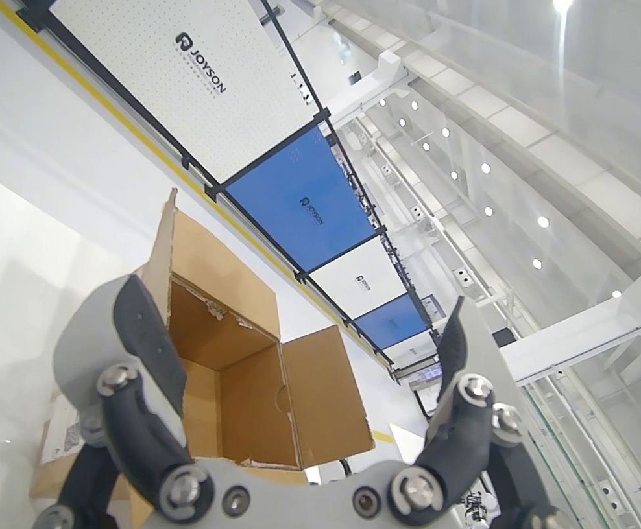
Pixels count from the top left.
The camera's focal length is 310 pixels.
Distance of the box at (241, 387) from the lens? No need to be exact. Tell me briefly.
The range from the camera to the box at (241, 387) is 58cm.
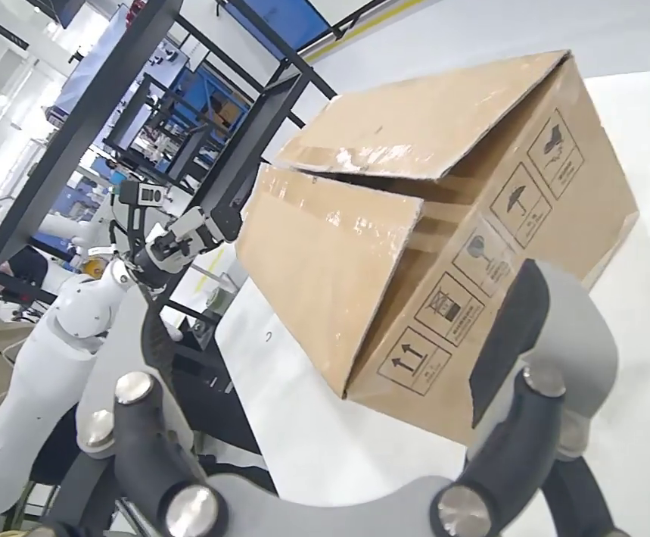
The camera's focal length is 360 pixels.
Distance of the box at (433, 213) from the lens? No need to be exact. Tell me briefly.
The range from the camera to the box at (433, 213) is 23cm.
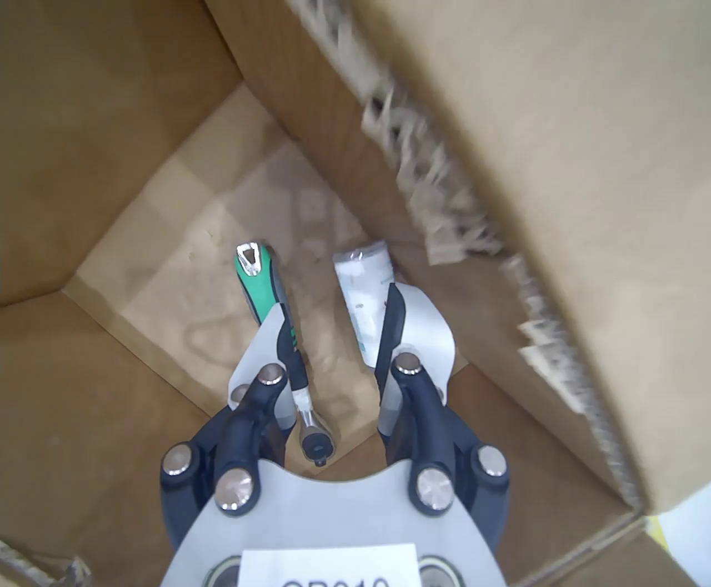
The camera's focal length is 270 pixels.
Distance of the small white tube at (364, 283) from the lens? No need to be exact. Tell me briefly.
The range from the camera to the small white tube at (364, 283) is 17cm.
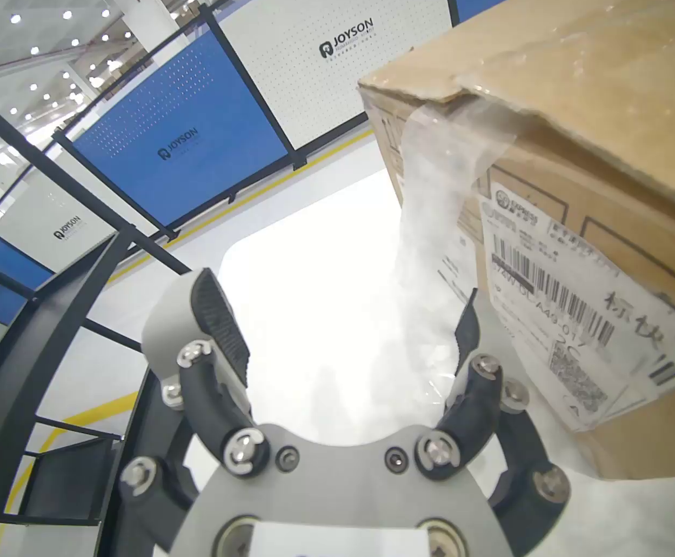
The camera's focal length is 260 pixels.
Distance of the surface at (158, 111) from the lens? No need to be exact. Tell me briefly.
The range from the camera to the surface at (158, 111) is 183cm.
